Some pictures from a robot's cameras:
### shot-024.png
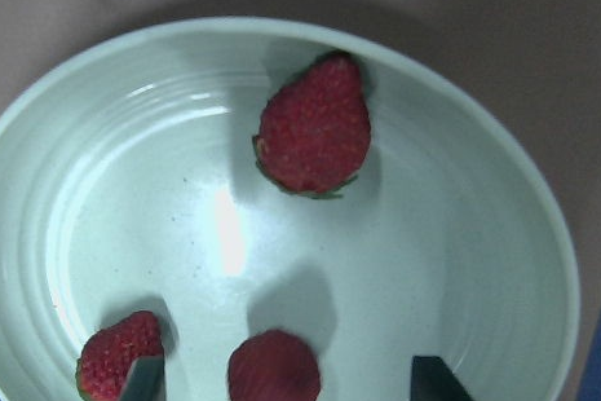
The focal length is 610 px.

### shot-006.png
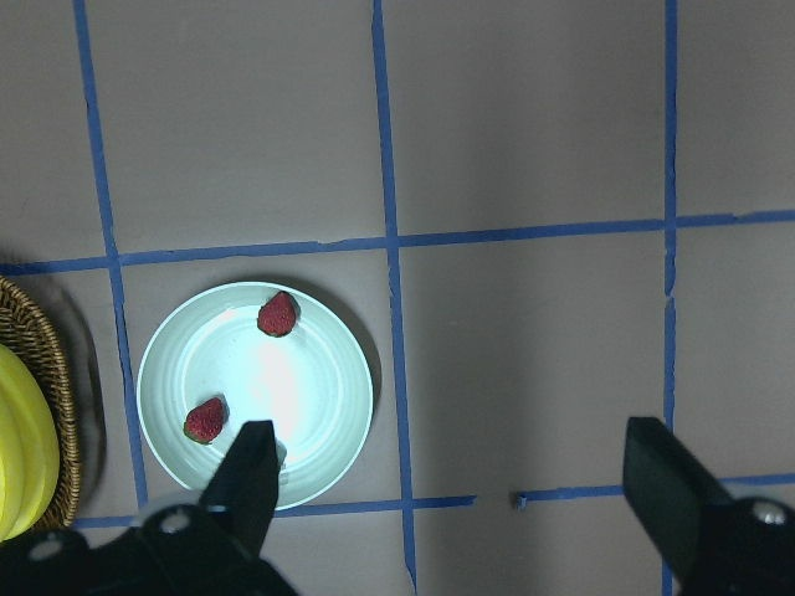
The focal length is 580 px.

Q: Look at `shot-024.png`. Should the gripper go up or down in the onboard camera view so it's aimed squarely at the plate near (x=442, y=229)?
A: Up
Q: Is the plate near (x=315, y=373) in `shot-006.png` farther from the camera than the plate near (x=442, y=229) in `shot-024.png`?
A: Yes
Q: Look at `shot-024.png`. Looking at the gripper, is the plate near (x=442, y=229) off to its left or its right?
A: Right
